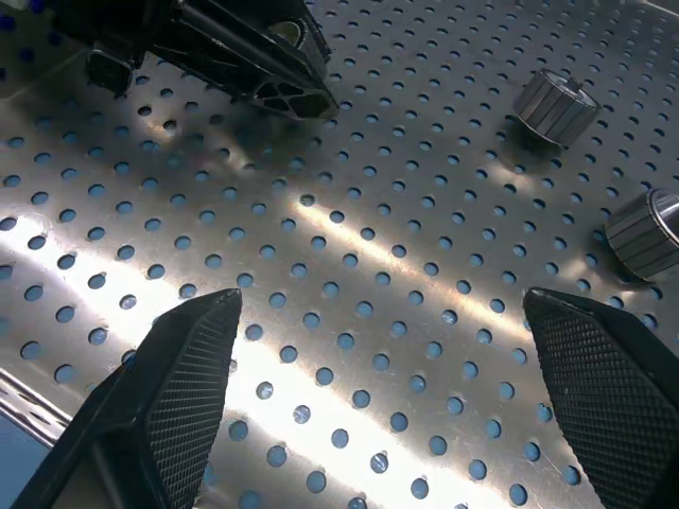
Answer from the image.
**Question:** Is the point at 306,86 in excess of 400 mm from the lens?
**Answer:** No.

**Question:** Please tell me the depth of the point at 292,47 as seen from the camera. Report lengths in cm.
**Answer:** 16 cm.

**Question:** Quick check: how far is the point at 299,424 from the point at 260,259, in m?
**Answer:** 0.07 m.

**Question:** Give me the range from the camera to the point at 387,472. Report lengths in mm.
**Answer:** 144 mm.

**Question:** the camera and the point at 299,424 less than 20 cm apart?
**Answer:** Yes.

